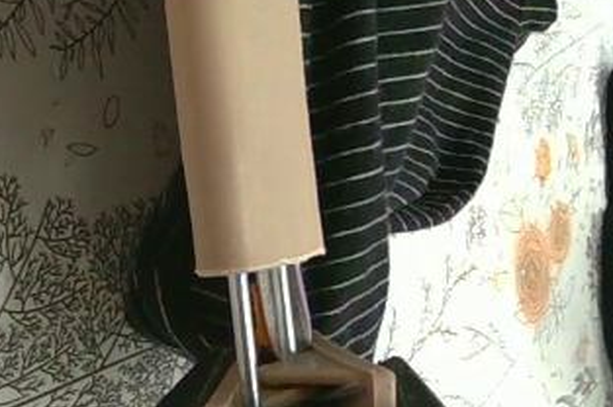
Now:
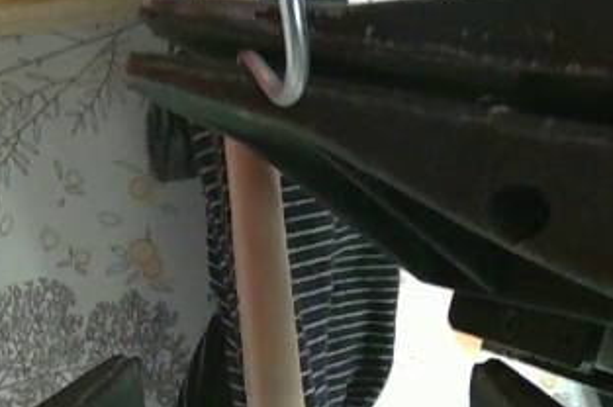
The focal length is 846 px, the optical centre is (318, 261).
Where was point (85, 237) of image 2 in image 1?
hidden
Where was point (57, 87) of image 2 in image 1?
out of view
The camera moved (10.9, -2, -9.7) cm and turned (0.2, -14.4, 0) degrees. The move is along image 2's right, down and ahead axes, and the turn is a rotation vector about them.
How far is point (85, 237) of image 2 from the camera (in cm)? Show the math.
In image 1: hidden, so can't triangulate
Estimated depth ≈ 30.8 cm
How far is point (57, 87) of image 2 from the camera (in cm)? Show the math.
In image 1: out of view, so can't triangulate
Estimated depth ≈ 30.2 cm
